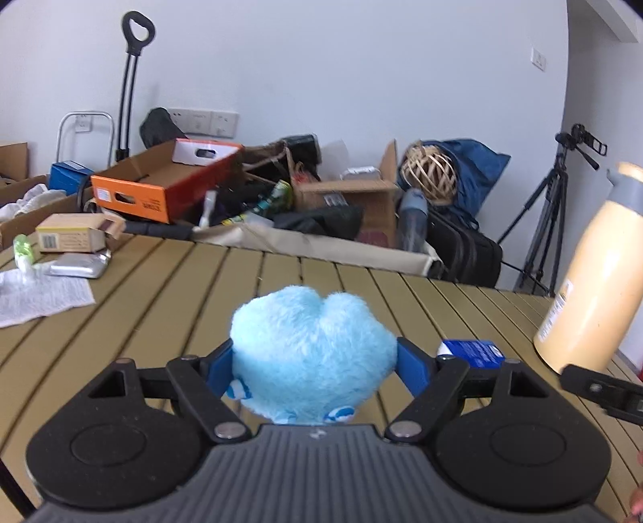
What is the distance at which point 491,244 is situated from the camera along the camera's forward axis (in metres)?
0.778

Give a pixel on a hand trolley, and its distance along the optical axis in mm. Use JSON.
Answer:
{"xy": [129, 81], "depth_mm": 609}

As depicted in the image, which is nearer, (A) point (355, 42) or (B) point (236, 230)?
(B) point (236, 230)

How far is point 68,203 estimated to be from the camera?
22.11 inches

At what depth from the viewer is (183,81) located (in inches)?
31.97

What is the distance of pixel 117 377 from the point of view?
0.076 metres

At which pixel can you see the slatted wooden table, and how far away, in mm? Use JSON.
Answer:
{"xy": [161, 306], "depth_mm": 307}

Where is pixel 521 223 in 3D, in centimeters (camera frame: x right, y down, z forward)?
(87.4, -19.8, 107.6)

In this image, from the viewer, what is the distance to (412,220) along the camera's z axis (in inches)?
26.57

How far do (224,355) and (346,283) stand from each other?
35.5cm

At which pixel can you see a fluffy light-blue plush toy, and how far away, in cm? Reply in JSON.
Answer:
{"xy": [312, 346], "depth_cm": 11.4}

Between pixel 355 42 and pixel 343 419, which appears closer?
pixel 343 419

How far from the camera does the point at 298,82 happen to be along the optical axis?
0.864 m

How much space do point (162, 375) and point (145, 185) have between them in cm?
50.6

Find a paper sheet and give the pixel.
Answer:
(38, 296)

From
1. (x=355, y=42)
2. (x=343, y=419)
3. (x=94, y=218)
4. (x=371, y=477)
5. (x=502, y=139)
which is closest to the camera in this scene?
(x=371, y=477)

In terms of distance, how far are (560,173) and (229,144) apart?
3.651ft

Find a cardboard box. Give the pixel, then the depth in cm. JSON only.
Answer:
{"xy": [74, 235], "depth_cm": 34.4}

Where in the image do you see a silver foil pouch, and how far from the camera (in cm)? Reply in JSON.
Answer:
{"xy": [78, 268], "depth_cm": 30.9}

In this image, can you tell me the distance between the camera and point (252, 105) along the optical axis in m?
0.884

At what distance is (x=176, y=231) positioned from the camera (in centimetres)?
51.3

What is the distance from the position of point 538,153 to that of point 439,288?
1.073 m

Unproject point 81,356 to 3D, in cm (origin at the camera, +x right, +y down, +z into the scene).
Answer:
(-21.9, 8.1, 20.3)
